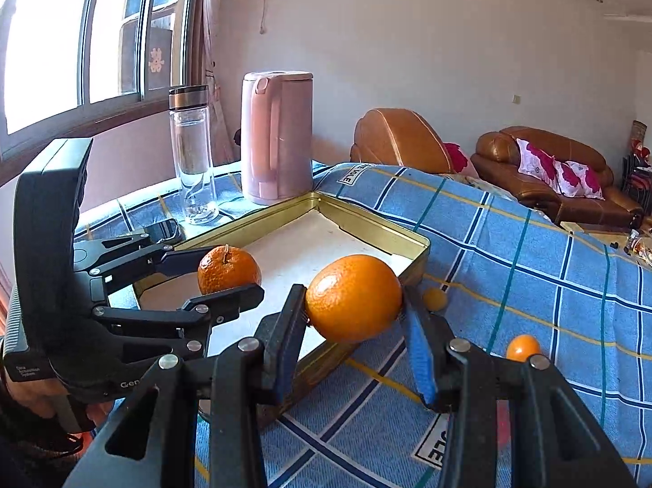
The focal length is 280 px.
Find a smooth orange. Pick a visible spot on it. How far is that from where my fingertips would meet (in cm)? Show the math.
Where the fingertips would meet: pixel (353, 296), depth ≈ 12.9 cm
Smooth orange: pixel (354, 297), depth ≈ 9.9 cm
Forward = object depth - fingertip depth = 9.9 - 12.9 = -3.0 cm
Right of the fingertips ≈ 0.0 cm
Down from the fingertips ≈ -0.8 cm
Total distance = sqrt(forward^2 + right^2 + down^2) = sqrt((-3.0)^2 + 0.0^2 + (-0.8)^2) = 3.1 cm
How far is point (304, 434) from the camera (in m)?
0.154
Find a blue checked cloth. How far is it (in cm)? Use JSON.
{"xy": [487, 234], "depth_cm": 37.1}
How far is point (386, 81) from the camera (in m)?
2.242
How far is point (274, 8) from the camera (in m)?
1.860
